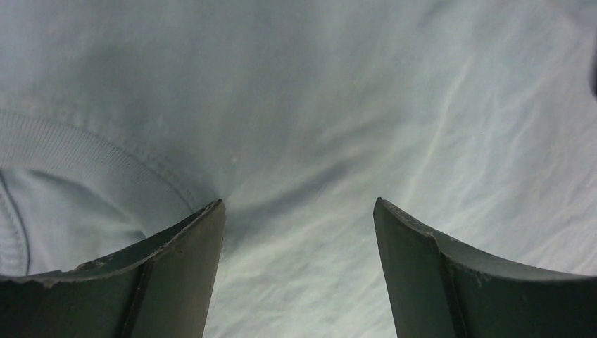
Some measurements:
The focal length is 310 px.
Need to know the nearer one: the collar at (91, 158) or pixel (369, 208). the collar at (91, 158)
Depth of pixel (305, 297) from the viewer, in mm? about 199 mm
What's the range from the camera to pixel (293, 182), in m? about 0.163 m
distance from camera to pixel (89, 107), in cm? about 11.5 cm
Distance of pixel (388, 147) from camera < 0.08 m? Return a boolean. false
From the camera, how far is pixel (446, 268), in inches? about 3.0 in
